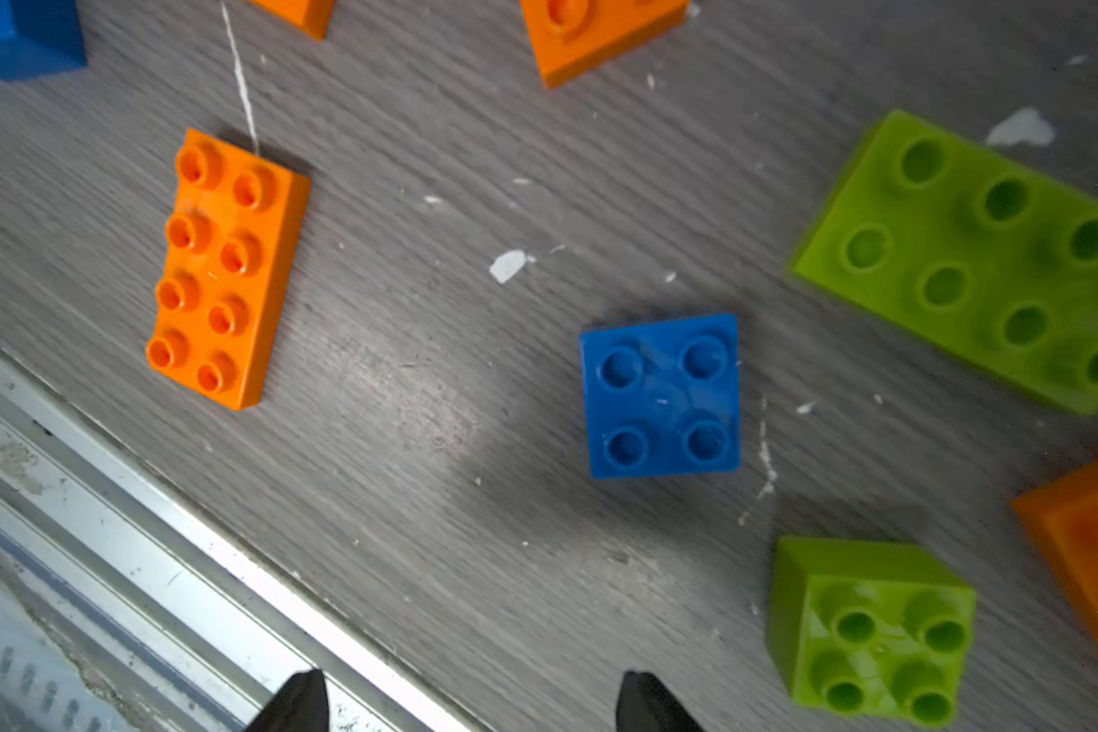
### If someone pokes the left side of the green square brick at [874, 626] from the camera's perspective, does it slide closer or farther with respect to the blue square brick at [659, 394]?
farther

### Tearing strips off a print of this image starting at its top, which of the green square brick at [874, 626] or the blue square brick at [659, 394] is torn away first?
the blue square brick

### Shove the blue square brick at [659, 394] away from the green square brick at [874, 626]: does it go left or right in this picture?
left

